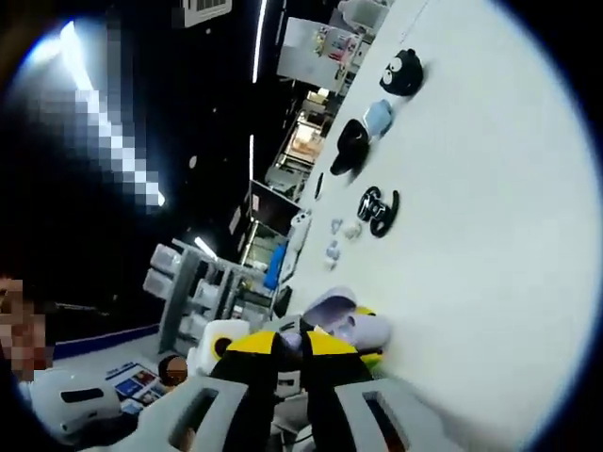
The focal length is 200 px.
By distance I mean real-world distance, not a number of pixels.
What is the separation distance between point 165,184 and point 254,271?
1.905 meters

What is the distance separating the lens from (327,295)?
5.06 inches

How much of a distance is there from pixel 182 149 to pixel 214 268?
206.0 cm

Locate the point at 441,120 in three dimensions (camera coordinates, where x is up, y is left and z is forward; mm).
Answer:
(99, -123, 109)

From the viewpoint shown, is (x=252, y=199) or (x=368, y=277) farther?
(x=252, y=199)

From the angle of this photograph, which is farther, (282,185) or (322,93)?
(282,185)

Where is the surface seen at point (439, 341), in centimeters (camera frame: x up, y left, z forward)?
(-5.3, -7.5, 7.1)

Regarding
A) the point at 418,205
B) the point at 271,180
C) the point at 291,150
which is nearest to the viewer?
the point at 418,205

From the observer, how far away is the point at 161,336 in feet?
5.662

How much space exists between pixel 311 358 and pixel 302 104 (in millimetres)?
6030

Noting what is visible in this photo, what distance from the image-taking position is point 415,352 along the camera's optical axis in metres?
0.084

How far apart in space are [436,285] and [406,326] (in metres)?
0.033

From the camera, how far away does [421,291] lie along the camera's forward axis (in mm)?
102

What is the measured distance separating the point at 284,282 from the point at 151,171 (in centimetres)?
245.5

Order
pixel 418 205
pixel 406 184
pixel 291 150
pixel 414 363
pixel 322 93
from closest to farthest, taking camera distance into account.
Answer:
pixel 414 363 < pixel 418 205 < pixel 406 184 < pixel 322 93 < pixel 291 150

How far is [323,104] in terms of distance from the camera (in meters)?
4.631

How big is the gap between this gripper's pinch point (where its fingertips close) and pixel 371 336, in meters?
0.043

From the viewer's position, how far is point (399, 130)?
0.621 feet

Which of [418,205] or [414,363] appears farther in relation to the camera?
[418,205]

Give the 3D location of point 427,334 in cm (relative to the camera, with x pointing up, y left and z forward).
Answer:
(-5.3, -7.4, 8.2)

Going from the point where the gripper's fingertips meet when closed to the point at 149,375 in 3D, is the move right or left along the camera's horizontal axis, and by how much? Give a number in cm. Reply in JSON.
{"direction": "left", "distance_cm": 144.9}

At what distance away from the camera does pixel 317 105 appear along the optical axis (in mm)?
4688

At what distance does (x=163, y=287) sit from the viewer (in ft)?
6.386

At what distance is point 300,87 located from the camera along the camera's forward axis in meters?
4.408

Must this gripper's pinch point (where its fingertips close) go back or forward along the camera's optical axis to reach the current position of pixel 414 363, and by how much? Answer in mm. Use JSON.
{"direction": "back", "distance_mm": 47}

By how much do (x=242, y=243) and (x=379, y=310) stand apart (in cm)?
659.3

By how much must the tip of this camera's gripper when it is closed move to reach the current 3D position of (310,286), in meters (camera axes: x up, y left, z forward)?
(-0.039, -0.020, 0.249)
